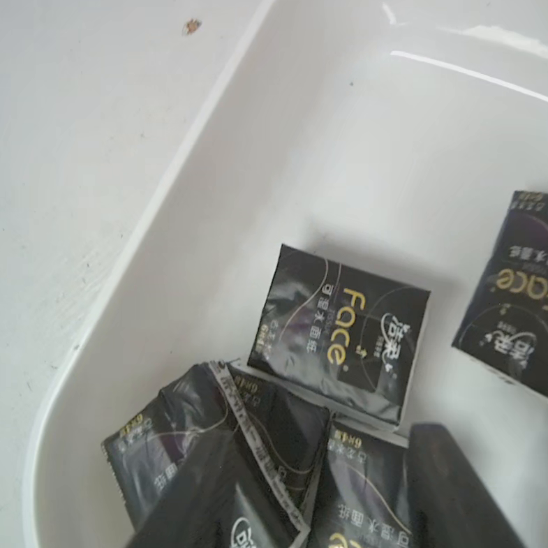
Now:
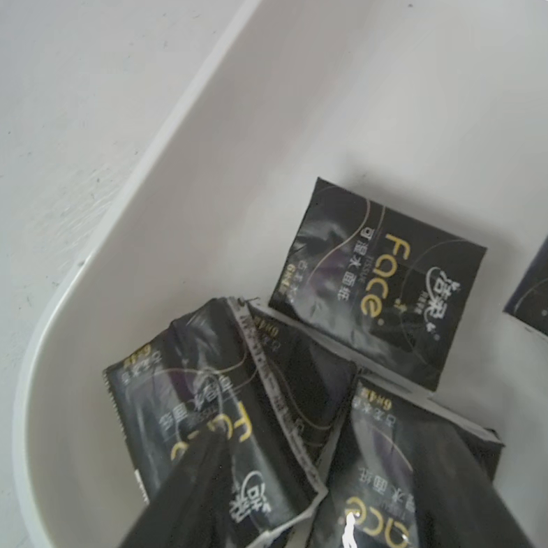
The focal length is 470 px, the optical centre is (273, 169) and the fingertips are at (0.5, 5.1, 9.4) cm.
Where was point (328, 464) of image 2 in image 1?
[312, 505]
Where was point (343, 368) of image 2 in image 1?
[316, 414]
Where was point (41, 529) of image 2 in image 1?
out of view
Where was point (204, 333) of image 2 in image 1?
[189, 397]
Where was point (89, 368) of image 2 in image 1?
[88, 442]
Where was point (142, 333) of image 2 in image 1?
[135, 403]
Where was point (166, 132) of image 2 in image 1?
[143, 222]
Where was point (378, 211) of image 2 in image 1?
[335, 268]
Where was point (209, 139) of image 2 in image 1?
[182, 222]
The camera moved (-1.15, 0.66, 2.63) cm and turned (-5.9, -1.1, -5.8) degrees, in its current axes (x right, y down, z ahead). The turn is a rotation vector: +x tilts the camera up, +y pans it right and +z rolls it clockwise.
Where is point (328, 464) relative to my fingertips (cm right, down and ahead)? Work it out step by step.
Same point in image 1: (312, 505)
Lens distortion: small
Without the rotation = (312, 505) rotated by (5.9, 1.1, 5.8) degrees = (289, 439)
Shift in x = 289 - 328 = -39 px
Pixels from centre = 289 - 273 = 16 px
Depth = (focal length * move right - pixels from centre * move ahead) / shift = (470 * (-1.15) - 16 * 2.63) / (-39) = (-540.5 - 42.08) / (-39) = -582.58 / (-39) = 14.9 cm
Right of the camera ~ 1.7 cm
Down from the camera ~ 8.7 cm
Offset = (right, down, depth) - fingertips = (1.7, 8.7, 14.9) - (0.5, 5.1, 9.4) = (1.2, 3.6, 5.5) cm
Between the fingers? no
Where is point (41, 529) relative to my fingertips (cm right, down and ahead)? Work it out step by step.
Same point in image 1: out of view, so can't triangulate
Estimated depth ~ 13.5 cm
Right of the camera ~ -6.7 cm
Down from the camera ~ 9.7 cm
Offset = (right, down, depth) - fingertips = (-6.7, 9.7, 13.5) - (0.5, 5.1, 9.4) = (-7.2, 4.6, 4.1) cm
Between the fingers? no
